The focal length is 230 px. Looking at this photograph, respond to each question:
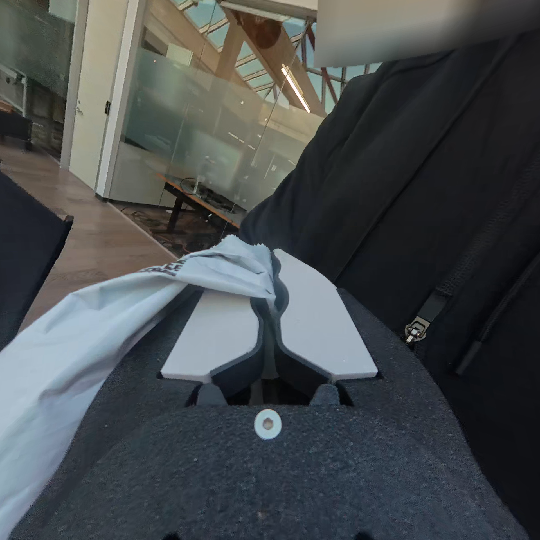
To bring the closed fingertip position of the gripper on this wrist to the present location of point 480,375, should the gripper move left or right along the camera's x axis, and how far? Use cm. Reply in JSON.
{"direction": "right", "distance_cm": 15.5}

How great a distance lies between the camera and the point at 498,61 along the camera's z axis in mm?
182

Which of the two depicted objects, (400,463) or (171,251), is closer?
(400,463)

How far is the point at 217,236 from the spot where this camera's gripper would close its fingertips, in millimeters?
2797

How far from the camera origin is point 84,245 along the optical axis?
2.11 m

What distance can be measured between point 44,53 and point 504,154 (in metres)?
5.74

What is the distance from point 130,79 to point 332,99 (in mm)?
2392

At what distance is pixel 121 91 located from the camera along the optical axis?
8.529ft

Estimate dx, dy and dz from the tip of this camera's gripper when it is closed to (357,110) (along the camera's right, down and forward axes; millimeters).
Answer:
(105, -181, 126)

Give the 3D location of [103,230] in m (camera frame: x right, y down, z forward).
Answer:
(-1.822, -0.432, 2.478)

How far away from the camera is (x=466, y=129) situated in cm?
19.1

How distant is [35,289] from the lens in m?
0.57

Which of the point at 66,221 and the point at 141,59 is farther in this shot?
the point at 141,59

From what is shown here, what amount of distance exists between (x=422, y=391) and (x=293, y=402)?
18.1 cm

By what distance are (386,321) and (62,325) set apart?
8.71 inches

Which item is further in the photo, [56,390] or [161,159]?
[161,159]

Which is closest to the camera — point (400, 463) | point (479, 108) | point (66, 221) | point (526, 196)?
point (400, 463)

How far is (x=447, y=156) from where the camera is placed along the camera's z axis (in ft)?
0.65

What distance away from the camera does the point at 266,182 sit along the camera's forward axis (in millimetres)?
2059

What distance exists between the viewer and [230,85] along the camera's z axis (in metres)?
2.07

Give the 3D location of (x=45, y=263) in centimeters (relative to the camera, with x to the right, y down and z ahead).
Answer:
(-55.7, -1.7, 56.1)

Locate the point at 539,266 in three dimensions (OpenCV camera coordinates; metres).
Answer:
(0.201, -0.003, 0.169)

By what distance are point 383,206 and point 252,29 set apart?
2613 mm

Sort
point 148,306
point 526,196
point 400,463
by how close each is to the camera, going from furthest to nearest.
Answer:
point 526,196, point 148,306, point 400,463

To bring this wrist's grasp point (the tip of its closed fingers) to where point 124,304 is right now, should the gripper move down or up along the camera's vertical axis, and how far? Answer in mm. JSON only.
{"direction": "down", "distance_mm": 23}

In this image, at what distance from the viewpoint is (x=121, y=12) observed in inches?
99.22

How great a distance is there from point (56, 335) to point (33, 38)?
6.04 meters
